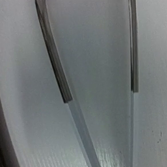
Input: Tell me the distance from the viewpoint to the surface at (55, 62).
Output: 17.8 centimetres
Input: Along the viewing direction, how far away is the surface at (80, 64)?
Output: 17.6 centimetres
Input: What's the range from the camera to the surface at (104, 63)?
Output: 17.4 centimetres
Input: Let me know the depth of the surface at (8, 34).
Output: 18.3 centimetres
Input: Where along the depth axis is the surface at (0, 107), counting from the camera?
Output: 18.4 centimetres
Input: Estimate how far from the lens the surface at (125, 157) is.
Output: 17.3 centimetres
